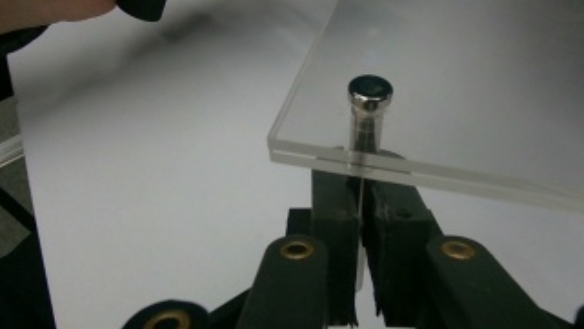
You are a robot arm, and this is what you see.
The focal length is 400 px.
1. which is deeper the spot at (0, 137) or the spot at (233, 326)
Use a full sentence.
Of the spot at (0, 137) and the spot at (233, 326), the one farther from the camera is the spot at (0, 137).
2. Report the depth value at the thin metal post. Give it in centimeters. Tell me briefly. It may not be in the frame, in which case answer 'missing'.
The thin metal post is at a depth of 8.8cm.
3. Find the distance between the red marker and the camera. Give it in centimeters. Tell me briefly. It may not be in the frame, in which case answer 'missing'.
missing
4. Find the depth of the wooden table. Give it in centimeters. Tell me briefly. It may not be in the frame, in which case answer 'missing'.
missing
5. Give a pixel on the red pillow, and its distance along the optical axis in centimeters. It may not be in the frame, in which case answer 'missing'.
missing
